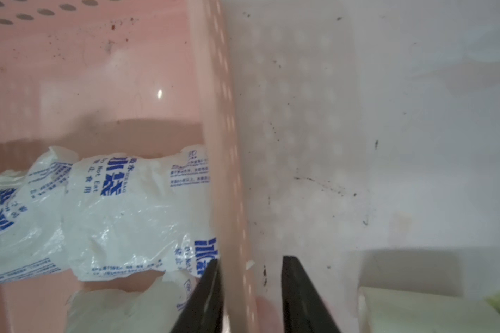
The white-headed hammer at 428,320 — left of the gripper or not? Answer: no
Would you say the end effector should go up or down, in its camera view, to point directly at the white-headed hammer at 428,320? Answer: down
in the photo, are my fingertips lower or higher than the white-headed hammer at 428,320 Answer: higher
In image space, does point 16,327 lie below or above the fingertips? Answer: below
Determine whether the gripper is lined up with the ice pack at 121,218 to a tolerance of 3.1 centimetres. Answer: no
